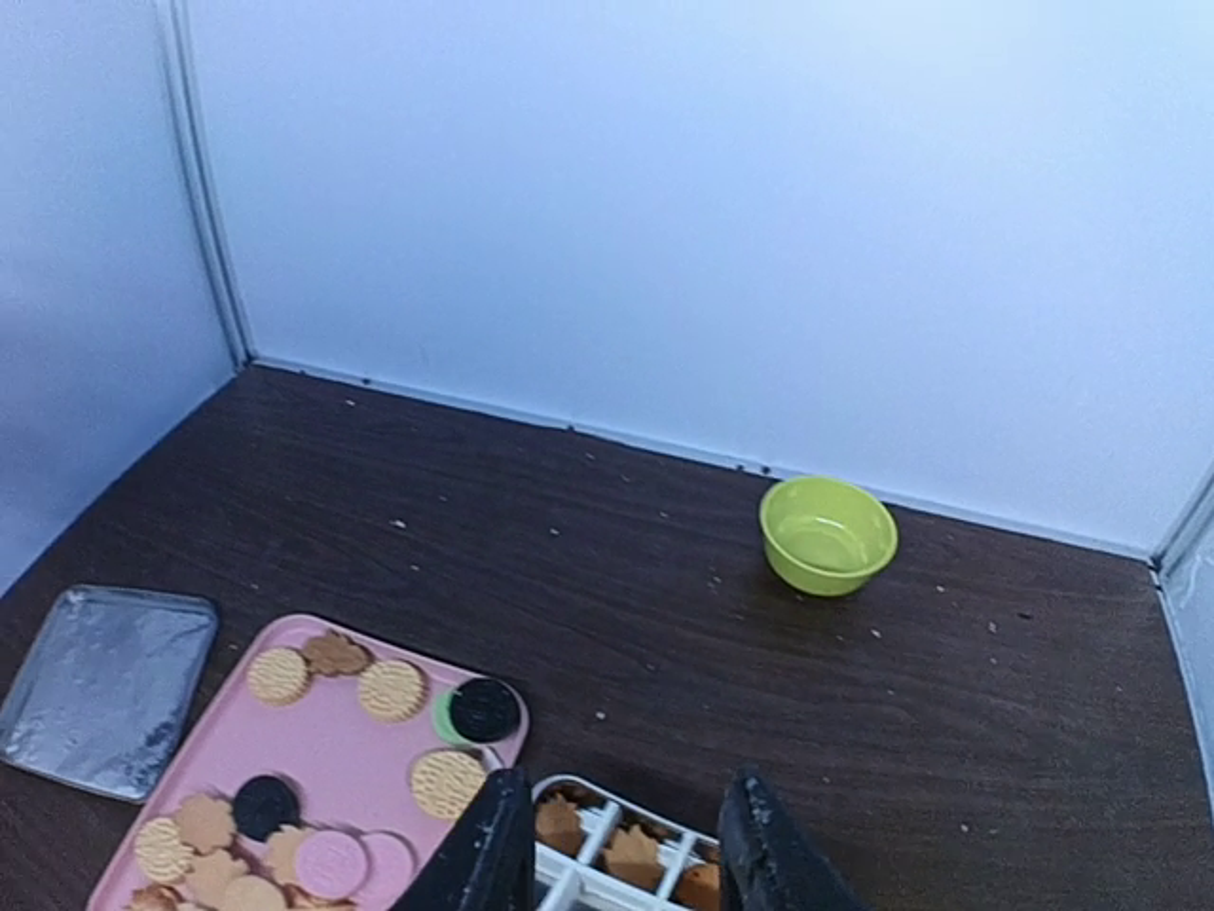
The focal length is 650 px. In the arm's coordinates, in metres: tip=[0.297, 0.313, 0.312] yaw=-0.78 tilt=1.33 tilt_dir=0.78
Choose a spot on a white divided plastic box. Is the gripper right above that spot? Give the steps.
White divided plastic box: pixel (571, 883)
Spot straight below the gripper: below the picture
Offset right in the picture: about -0.022 m
Offset up in the picture: about 0.048 m
Picture right, in the arm's axes = (cos(yaw), sin(yaw)) = (cos(-0.78), sin(-0.78)) = (0.711, -0.703)
Picture up, in the arm's axes = (-sin(yaw), cos(yaw)) = (0.703, 0.711)
Move = offset right * picture right + offset up * picture up = -0.022 * (0.711, -0.703) + 0.048 * (0.703, 0.711) = (0.018, 0.050) m
Goal = tip + move = (0.297, 0.313) + (0.018, 0.050) = (0.315, 0.363) m
Distance to move = sqrt(0.018^2 + 0.050^2) = 0.053 m
Lined up (within 0.02 m)? 0.053 >= 0.02, so no
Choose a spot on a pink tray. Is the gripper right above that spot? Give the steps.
Pink tray: pixel (348, 760)
Spot straight below the gripper: below the picture
Offset right in the picture: about -0.177 m
Offset up in the picture: about 0.130 m
Picture right, in the arm's axes = (cos(yaw), sin(yaw)) = (cos(-0.78), sin(-0.78)) = (0.711, -0.703)
Picture up, in the arm's axes = (-sin(yaw), cos(yaw)) = (0.703, 0.711)
Move = offset right * picture right + offset up * picture up = -0.177 * (0.711, -0.703) + 0.130 * (0.703, 0.711) = (-0.034, 0.217) m
Goal = tip + move = (0.297, 0.313) + (-0.034, 0.217) = (0.263, 0.530) m
Distance to move = sqrt((-0.034)^2 + 0.217^2) = 0.220 m
Lined up (within 0.02 m)? 0.220 >= 0.02, so no
